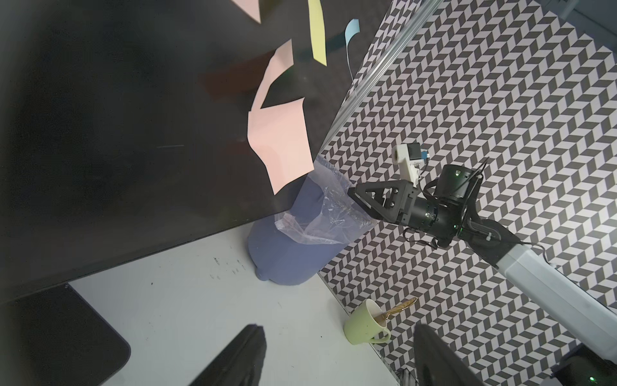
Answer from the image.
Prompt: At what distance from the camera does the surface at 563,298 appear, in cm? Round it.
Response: 31 cm

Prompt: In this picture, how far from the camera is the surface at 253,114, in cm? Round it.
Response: 18 cm

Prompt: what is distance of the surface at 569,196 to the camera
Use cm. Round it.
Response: 54 cm

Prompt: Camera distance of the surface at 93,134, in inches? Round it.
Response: 4 in

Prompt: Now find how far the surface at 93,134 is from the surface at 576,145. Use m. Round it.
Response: 0.86 m

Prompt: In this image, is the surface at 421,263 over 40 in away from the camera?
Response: no

